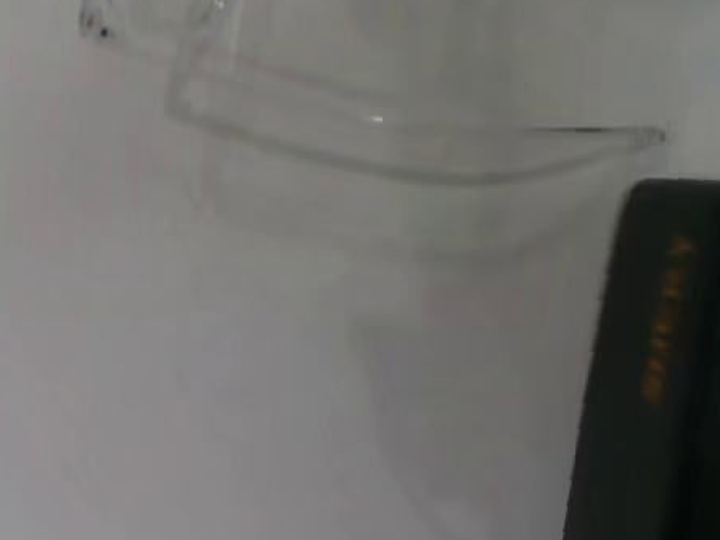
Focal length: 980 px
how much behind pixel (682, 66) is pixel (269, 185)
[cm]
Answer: 6.0 cm
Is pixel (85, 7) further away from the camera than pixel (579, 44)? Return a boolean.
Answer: True
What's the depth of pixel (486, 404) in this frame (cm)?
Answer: 26.1 cm
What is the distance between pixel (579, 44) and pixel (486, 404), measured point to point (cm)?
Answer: 9.7 cm
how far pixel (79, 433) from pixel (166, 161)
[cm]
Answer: 9.4 cm
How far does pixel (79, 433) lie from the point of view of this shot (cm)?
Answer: 33.0 cm
